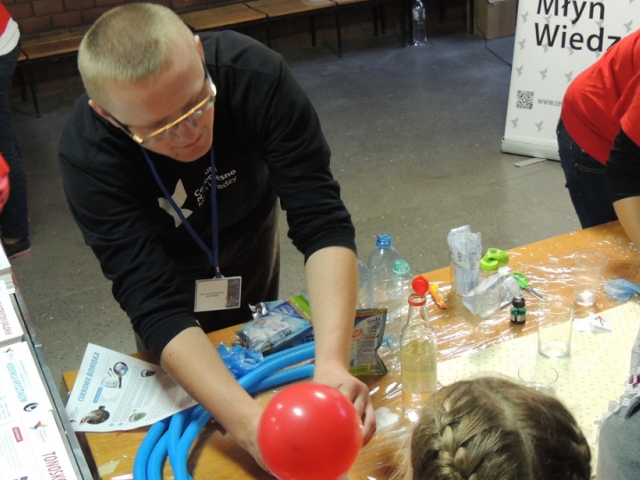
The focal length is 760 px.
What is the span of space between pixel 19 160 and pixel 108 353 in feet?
7.96

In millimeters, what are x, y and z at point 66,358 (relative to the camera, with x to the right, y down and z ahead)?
(-1025, 479, 3082)

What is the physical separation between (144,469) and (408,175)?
311 centimetres

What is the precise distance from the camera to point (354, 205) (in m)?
4.02

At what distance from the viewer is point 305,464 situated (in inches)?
42.6

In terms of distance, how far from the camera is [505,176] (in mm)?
4190

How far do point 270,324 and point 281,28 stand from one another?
514 centimetres

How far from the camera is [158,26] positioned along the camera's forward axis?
1342 mm

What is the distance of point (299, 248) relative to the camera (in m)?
1.70

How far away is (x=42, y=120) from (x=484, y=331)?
4.57 metres

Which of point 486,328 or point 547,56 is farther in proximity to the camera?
point 547,56

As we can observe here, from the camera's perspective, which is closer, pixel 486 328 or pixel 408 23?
pixel 486 328

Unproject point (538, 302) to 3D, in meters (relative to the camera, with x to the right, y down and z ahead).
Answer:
(0.51, 0.15, 1.80)

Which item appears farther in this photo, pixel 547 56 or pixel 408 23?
pixel 408 23

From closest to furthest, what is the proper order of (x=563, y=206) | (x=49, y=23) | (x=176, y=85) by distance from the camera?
1. (x=176, y=85)
2. (x=563, y=206)
3. (x=49, y=23)

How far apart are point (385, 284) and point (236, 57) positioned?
668 millimetres

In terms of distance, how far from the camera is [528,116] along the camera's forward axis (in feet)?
14.1

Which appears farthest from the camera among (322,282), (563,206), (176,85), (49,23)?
(49,23)

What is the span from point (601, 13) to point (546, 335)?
2683 millimetres

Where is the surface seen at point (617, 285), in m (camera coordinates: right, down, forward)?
(0.71, 0.11, 1.82)

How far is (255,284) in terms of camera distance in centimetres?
216

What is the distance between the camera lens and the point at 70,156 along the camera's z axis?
155cm

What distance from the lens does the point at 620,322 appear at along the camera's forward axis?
173 centimetres
